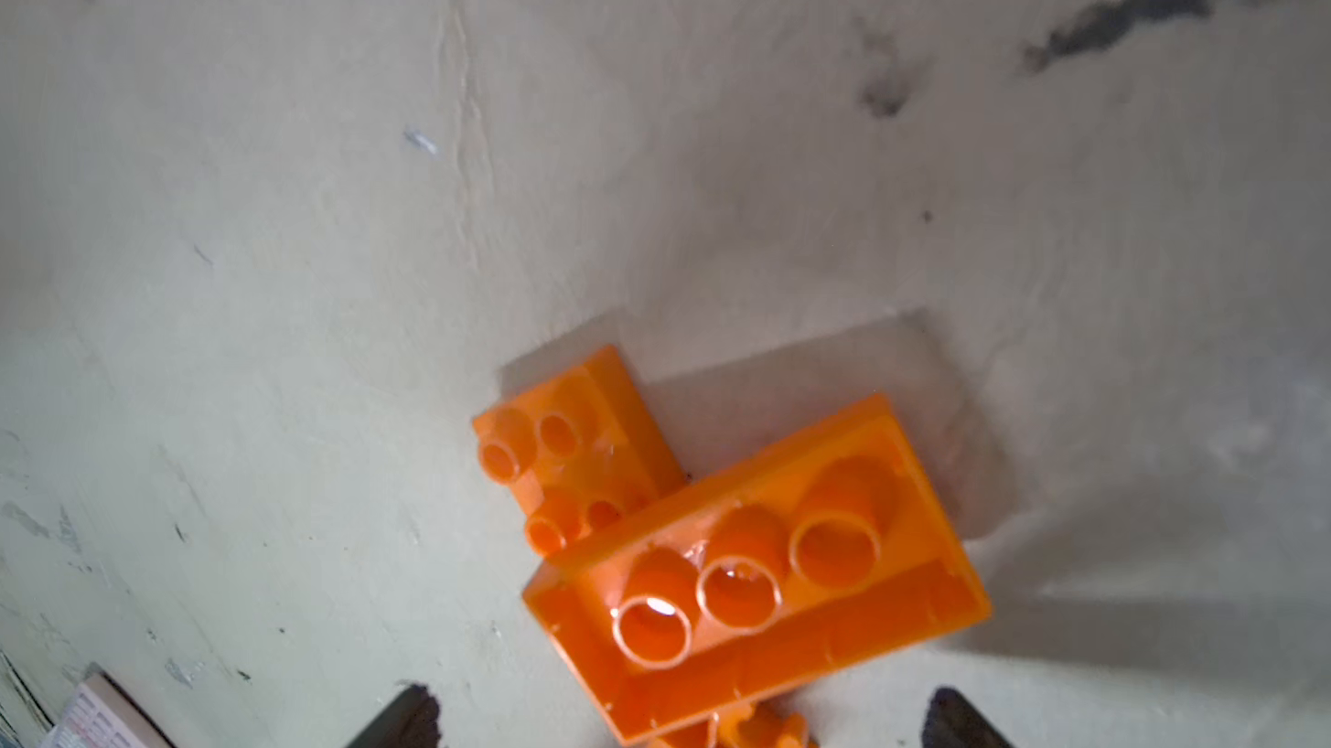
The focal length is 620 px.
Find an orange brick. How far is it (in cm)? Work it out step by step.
Pixel: (792, 567)
Endpoints: (702, 481), (796, 686)
Size in pixels = sqrt((796 - 702)^2 + (686 - 481)^2) = 226 px
Physical size ≈ 3.3 cm
Depth = focal length * physical size / size in pixels = 620 * 3.3 / 226 = 9.1 cm
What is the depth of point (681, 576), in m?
0.098
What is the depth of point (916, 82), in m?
0.075
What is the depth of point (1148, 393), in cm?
7.8
